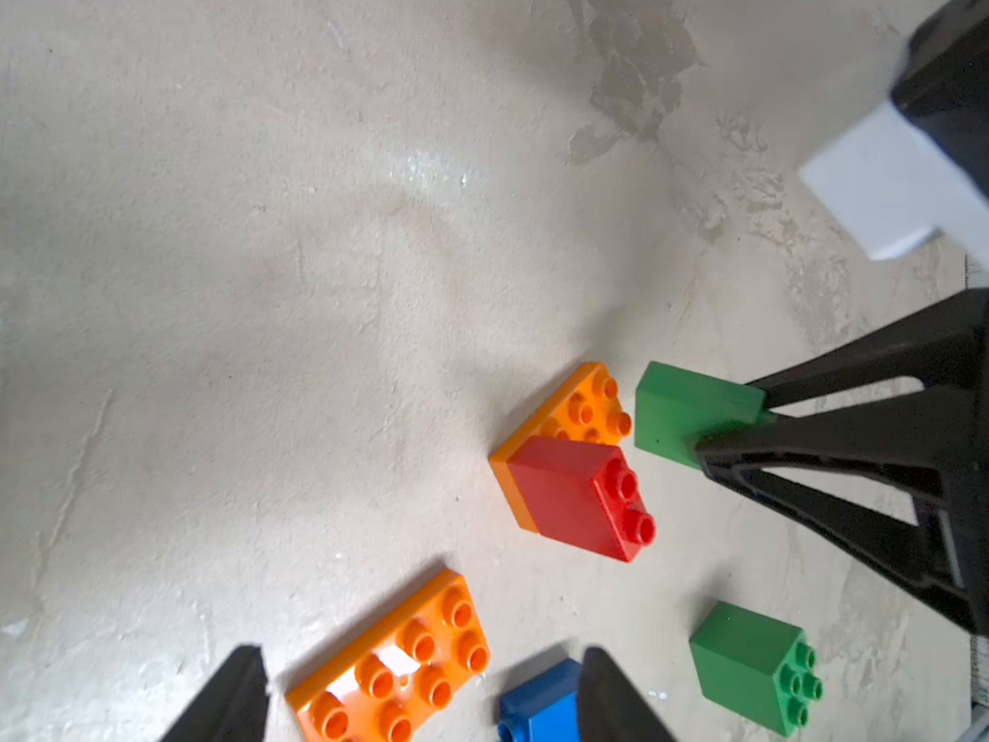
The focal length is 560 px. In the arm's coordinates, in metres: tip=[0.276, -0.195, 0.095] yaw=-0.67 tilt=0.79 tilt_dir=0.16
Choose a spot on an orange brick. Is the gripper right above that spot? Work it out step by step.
Orange brick: pixel (376, 693)
Going straight down, the gripper lands at: (272, 571)
Offset right in the image ~ 0.029 m
Offset up in the image ~ -0.035 m
Image right, in the arm's axes = (cos(yaw), sin(yaw)) = (cos(-0.67), sin(-0.67)) = (0.784, -0.621)
Image up, in the arm's axes = (-sin(yaw), cos(yaw)) = (0.621, 0.784)
Move = offset right * image right + offset up * image up = 0.029 * (0.784, -0.621) + (-0.035) * (0.621, 0.784) = (0.001, -0.045) m
Goal = tip + move = (0.276, -0.195) + (0.001, -0.045) = (0.277, -0.240) m
Length of the move = sqrt(0.001**2 + (-0.045)**2) = 0.045 m
Lined up (within 0.02 m)? 0.045 >= 0.02, so no
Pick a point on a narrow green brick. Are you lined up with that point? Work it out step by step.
Narrow green brick: pixel (749, 651)
Going straight down, the gripper lands at: (272, 571)
Offset right in the image ~ 0.212 m
Offset up in the image ~ -0.059 m
Image right, in the arm's axes = (cos(yaw), sin(yaw)) = (cos(-0.67), sin(-0.67)) = (0.784, -0.621)
Image up, in the arm's axes = (-sin(yaw), cos(yaw)) = (0.621, 0.784)
Move = offset right * image right + offset up * image up = 0.212 * (0.784, -0.621) + (-0.059) * (0.621, 0.784) = (0.130, -0.178) m
Goal = tip + move = (0.276, -0.195) + (0.130, -0.178) = (0.406, -0.373) m
Length of the move = sqrt(0.130**2 + (-0.178)**2) = 0.220 m
Lined up (within 0.02 m)? 0.220 >= 0.02, so no
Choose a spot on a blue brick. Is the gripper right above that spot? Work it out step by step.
Blue brick: pixel (538, 731)
Going straight down, the gripper lands at: (272, 571)
Offset right in the image ~ 0.090 m
Offset up in the image ~ -0.060 m
Image right, in the arm's axes = (cos(yaw), sin(yaw)) = (cos(-0.67), sin(-0.67)) = (0.784, -0.621)
Image up, in the arm's axes = (-sin(yaw), cos(yaw)) = (0.621, 0.784)
Move = offset right * image right + offset up * image up = 0.090 * (0.784, -0.621) + (-0.060) * (0.621, 0.784) = (0.033, -0.103) m
Goal = tip + move = (0.276, -0.195) + (0.033, -0.103) = (0.309, -0.298) m
Length of the move = sqrt(0.033**2 + (-0.103)**2) = 0.108 m
Lined up (within 0.02 m)? 0.108 >= 0.02, so no
